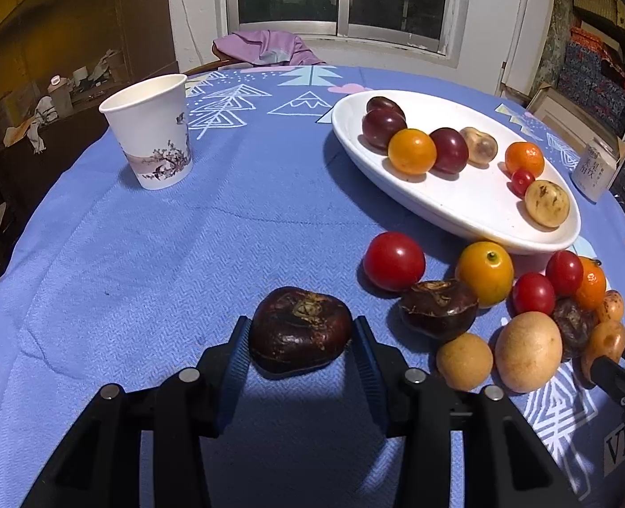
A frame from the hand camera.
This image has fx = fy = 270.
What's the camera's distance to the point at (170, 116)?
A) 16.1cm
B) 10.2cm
A
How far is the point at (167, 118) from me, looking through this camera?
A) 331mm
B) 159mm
B
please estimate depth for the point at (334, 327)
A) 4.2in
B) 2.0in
A
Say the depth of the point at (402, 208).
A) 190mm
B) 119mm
A
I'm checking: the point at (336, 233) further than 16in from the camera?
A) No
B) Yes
A
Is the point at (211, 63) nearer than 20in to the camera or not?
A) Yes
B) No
B
